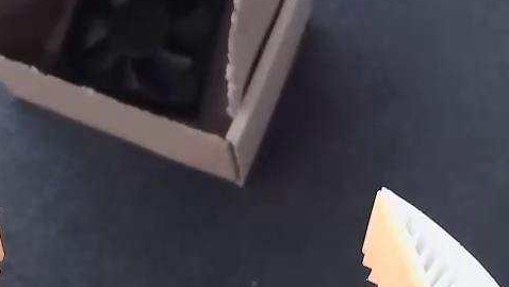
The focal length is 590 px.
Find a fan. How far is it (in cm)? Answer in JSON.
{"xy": [141, 40], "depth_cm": 37.1}
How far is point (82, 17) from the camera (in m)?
0.388
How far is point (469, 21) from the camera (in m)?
0.369
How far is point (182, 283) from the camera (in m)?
0.341
